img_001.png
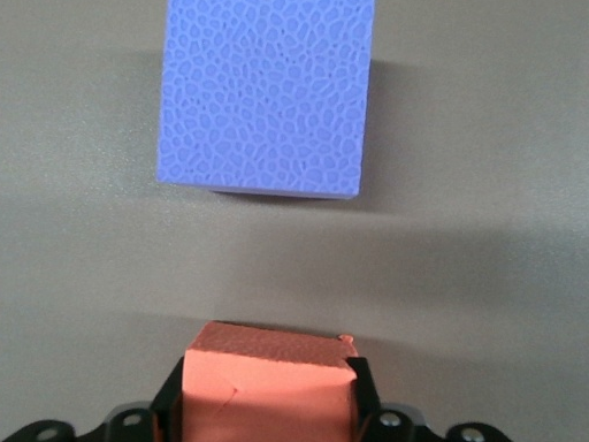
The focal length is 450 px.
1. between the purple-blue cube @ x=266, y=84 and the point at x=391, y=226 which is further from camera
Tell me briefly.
That's the point at x=391, y=226.
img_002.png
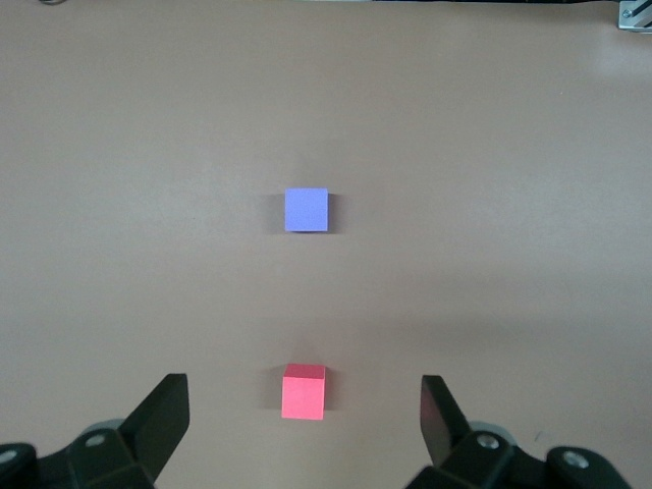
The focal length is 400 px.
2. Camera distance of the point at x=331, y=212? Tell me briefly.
I'd estimate 24.4 inches.
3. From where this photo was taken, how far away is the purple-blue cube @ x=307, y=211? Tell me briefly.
The camera is 22.1 inches from the purple-blue cube @ x=307, y=211.
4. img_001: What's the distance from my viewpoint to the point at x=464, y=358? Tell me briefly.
7.2 inches, roughly.
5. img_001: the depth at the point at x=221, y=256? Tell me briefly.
Its depth is about 7.4 inches.
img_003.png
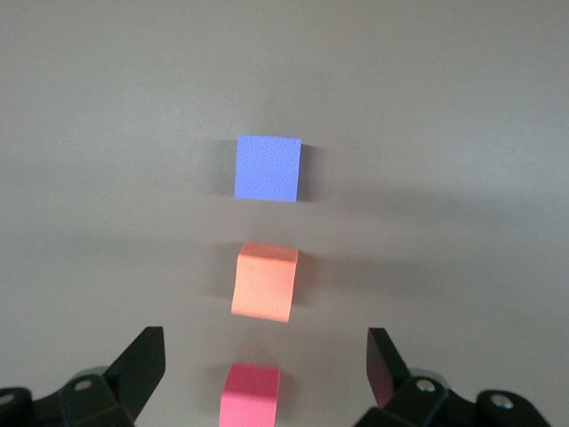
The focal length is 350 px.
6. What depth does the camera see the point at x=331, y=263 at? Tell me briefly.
Depth: 15.8 inches.
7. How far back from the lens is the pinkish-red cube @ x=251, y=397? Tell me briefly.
Roughly 14.5 inches from the viewpoint.
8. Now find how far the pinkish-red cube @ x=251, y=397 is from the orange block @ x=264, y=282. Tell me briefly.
I get 5.3 inches.
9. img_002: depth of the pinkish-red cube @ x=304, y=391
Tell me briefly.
I'd say 22.5 inches.
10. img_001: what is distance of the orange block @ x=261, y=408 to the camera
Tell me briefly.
Its depth is about 5.2 inches.
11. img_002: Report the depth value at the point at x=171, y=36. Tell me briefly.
The point at x=171, y=36 sits about 24.1 inches away.
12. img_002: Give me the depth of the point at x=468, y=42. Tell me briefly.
I'd estimate 24.0 inches.
